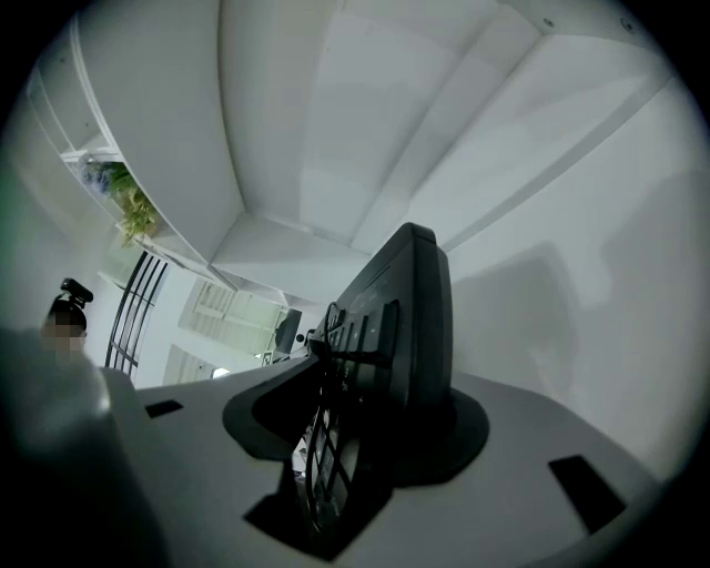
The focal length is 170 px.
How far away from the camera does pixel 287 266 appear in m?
0.510

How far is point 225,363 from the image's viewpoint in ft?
4.837

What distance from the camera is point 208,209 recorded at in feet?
1.111

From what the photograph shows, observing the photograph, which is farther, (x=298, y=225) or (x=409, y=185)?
(x=298, y=225)

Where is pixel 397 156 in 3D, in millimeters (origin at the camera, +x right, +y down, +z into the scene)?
(75, -230, 266)

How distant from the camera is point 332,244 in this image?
1.891ft

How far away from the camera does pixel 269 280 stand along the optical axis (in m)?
0.482

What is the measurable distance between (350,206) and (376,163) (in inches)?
5.81

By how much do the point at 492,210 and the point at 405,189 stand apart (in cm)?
21.8

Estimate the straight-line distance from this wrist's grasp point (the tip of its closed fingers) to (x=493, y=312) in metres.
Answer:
0.142

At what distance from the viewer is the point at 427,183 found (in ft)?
0.948

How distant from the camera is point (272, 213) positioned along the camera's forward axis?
522mm

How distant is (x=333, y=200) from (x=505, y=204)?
1.260 ft

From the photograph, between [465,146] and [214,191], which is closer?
[465,146]

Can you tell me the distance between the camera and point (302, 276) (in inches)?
20.24

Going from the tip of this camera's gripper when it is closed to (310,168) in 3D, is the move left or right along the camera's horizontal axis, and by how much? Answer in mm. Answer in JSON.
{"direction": "left", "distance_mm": 103}

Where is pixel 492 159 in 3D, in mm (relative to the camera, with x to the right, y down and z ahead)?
(163, -147, 143)

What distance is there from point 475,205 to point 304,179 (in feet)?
1.246

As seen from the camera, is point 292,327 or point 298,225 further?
point 292,327

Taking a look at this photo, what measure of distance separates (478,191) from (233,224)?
2.182 feet

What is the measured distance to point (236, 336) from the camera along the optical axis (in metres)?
3.395

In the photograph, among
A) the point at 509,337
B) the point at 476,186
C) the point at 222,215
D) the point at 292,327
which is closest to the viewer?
the point at 509,337

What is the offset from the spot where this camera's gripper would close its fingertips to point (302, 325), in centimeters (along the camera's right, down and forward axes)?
(-36.6, 25.1, 98.0)

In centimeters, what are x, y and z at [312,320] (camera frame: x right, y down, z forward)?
(-31.2, 27.2, 112.5)

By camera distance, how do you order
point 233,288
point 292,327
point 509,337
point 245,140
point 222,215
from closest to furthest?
point 509,337
point 245,140
point 222,215
point 233,288
point 292,327

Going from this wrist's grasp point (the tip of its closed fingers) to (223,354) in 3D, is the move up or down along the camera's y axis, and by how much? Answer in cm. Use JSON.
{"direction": "down", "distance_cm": 77.4}

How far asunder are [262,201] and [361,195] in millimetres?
338
